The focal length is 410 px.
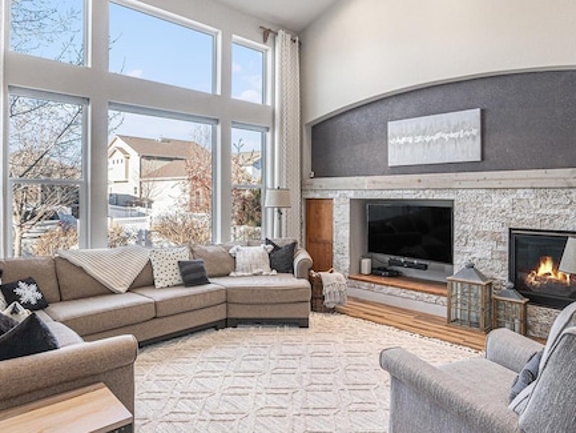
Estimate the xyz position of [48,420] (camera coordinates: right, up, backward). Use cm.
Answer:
(-98, -83, -172)

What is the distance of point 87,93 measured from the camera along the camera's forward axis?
14.8 ft

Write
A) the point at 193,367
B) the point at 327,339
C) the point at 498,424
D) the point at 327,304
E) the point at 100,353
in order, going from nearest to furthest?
the point at 498,424 → the point at 100,353 → the point at 193,367 → the point at 327,339 → the point at 327,304

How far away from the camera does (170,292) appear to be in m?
4.18

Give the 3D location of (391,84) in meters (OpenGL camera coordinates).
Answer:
(1.39, 1.77, -5.34)

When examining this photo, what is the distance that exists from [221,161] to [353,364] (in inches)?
134

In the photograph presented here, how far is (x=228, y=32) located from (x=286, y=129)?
1646 millimetres

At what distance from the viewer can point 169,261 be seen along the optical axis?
14.9ft

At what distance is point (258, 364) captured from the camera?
3521 mm

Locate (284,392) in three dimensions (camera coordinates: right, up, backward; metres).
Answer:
(-0.03, -1.27, -3.04)

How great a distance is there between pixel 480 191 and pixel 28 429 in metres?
4.58

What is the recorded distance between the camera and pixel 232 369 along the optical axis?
3420 mm

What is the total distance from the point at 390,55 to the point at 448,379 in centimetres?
461

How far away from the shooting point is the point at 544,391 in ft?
4.39

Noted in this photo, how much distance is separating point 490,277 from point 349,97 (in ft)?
10.1

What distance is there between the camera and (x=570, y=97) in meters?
4.02

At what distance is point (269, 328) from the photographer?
14.6 ft

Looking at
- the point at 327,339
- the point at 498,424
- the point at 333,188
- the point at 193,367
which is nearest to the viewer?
the point at 498,424

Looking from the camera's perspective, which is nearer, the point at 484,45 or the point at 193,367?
the point at 193,367

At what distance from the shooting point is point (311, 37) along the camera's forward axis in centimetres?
639

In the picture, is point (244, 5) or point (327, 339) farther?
point (244, 5)

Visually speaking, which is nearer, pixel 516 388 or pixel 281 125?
pixel 516 388

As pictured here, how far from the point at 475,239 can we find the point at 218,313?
304 cm
